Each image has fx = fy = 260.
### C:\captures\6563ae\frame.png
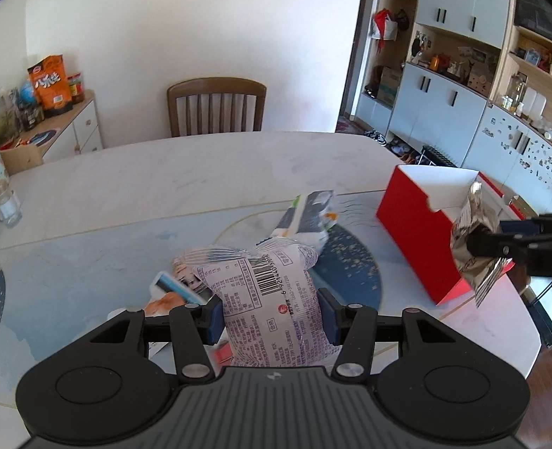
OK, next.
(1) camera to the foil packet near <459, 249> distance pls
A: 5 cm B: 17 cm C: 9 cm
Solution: B
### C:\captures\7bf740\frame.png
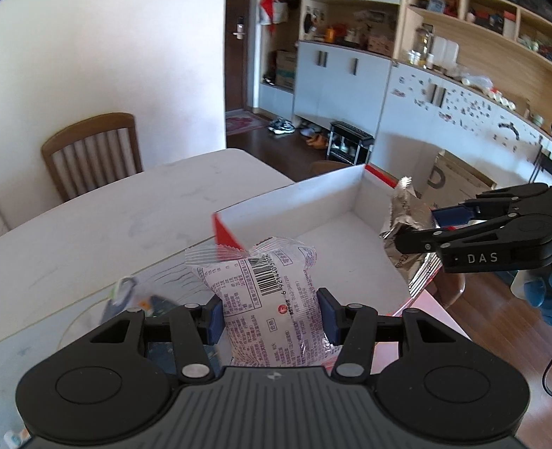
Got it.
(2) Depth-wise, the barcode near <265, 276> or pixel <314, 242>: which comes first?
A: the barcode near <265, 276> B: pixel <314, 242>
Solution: A
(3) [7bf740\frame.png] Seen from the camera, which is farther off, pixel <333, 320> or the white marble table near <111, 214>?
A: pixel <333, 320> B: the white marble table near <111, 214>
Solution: B
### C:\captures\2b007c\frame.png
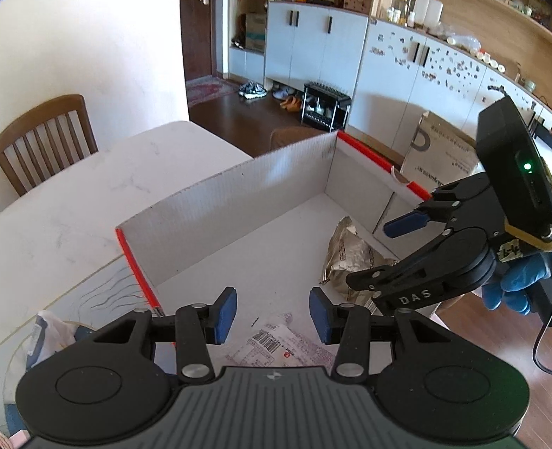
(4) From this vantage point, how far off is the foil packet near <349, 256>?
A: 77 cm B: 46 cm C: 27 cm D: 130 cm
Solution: C
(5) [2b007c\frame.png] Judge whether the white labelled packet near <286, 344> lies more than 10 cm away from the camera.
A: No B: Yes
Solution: B
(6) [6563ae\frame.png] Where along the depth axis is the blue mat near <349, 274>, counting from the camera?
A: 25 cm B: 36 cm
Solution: B
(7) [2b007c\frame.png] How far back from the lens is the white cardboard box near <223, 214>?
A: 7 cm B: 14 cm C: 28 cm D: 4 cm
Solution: C
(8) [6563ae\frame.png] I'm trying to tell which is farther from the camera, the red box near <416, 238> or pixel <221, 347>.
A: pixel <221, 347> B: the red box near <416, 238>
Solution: B
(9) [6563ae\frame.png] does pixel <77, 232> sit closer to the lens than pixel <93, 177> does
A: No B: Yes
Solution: B
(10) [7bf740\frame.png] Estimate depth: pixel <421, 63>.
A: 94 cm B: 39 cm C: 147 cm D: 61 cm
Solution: C
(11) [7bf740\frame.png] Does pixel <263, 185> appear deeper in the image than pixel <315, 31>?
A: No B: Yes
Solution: A
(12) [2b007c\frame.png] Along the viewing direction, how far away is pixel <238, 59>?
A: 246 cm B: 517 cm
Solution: A
